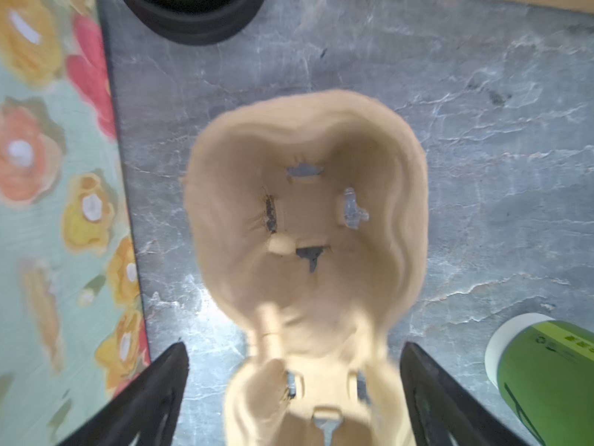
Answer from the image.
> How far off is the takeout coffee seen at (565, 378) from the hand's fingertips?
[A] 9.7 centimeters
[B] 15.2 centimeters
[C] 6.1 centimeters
[B] 15.2 centimeters
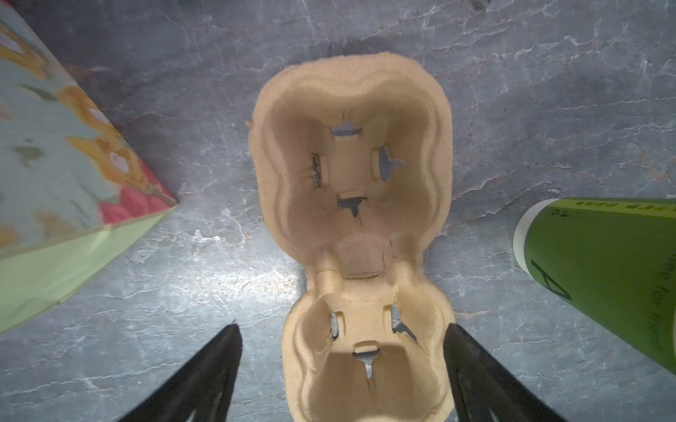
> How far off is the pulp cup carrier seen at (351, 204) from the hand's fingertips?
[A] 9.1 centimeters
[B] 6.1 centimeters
[A] 9.1 centimeters
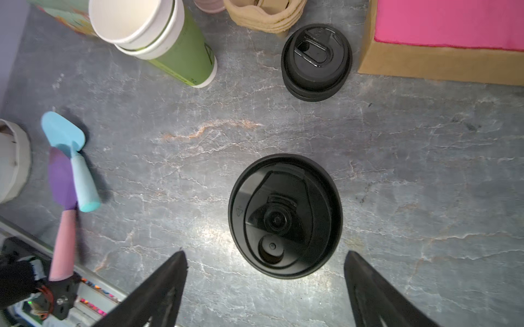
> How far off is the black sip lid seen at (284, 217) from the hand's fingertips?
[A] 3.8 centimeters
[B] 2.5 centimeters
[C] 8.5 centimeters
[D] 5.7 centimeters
[A] 3.8 centimeters
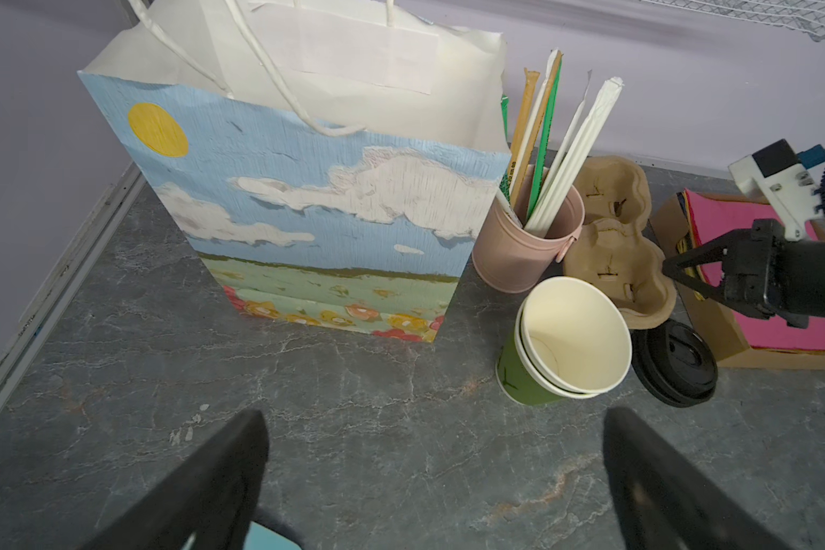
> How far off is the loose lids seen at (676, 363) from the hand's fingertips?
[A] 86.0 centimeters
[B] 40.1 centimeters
[B] 40.1 centimeters
